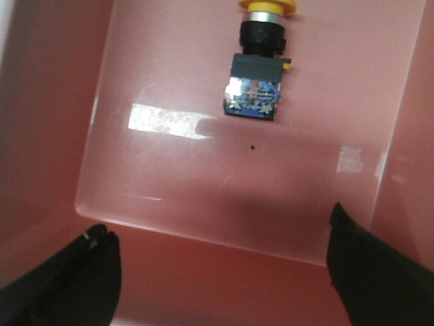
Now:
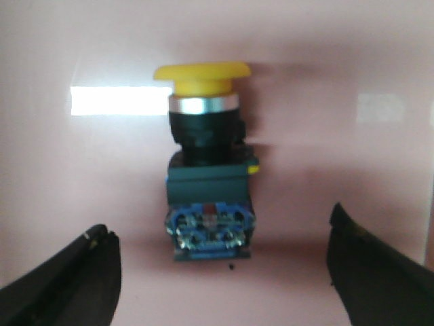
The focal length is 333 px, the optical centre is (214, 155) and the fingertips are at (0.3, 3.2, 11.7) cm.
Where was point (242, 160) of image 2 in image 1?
[281, 59]
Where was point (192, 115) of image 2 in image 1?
[258, 21]
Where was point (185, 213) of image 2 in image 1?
[239, 84]
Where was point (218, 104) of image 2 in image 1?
[275, 19]
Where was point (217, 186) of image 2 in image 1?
[262, 70]
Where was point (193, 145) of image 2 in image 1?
[254, 41]
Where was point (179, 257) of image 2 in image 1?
[228, 112]
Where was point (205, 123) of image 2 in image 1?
[265, 28]
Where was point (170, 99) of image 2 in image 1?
[244, 16]
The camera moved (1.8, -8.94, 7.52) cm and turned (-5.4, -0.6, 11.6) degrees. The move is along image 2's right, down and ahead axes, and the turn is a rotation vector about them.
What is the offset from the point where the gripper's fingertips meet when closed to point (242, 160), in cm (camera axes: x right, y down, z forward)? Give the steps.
In image 1: (281, 59)
Lens distortion: small
With the camera's turn undone = (281, 59) rotated by (5.4, 0.6, -11.6) degrees = (262, 11)
Parallax in y = 11 - 160 = -149 px
Pixels from centre = 11 - 155 = -144 px
Depth = (focal length * move down - pixels from centre * move ahead) / parallax = (333 * (-8.94) - (-144) * 7.52) / (-149) = (-2977.02 - (-1082.88)) / (-149) = -1894.14 / (-149) = 12.7 cm
Right of the camera = (x - centre x) * depth / focal length = (242 - 214) * 12.7 / 333 = 1.1 cm
Down from the camera = (y - centre y) * depth / focal length = (160 - 155) * 12.7 / 333 = 0.2 cm
From the fingertips = (right, down, depth) - fingertips = (1.1, 0.2, 12.7) - (0.3, 3.2, 11.7) = (0.8, -3.0, 1.0) cm
Would closing now pinch that exact spot? no
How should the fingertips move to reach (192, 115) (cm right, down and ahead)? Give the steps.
In image 1: (258, 21)
Lens distortion: small
With the camera's turn undone = (258, 21) rotated by (5.4, 0.6, -11.6) degrees = (231, -24)
Parallax in y = -24 - 115 = -139 px
Pixels from centre = -24 - 155 = -179 px
Depth = (focal length * move down - pixels from centre * move ahead) / parallax = (333 * (-8.94) - (-179) * 7.52) / (-139) = (-2977.02 - (-1346.08)) / (-139) = -1630.94 / (-139) = 11.7 cm
Right of the camera = (x - centre x) * depth / focal length = (192 - 214) * 11.7 / 333 = -0.8 cm
Down from the camera = (y - centre y) * depth / focal length = (115 - 155) * 11.7 / 333 = -1.4 cm
From the fingertips = (right, down, depth) - fingertips = (-0.8, -1.4, 11.7) - (0.3, 3.2, 11.7) = (-1.1, -4.6, 0.0) cm
Would closing now pinch that exact spot? no
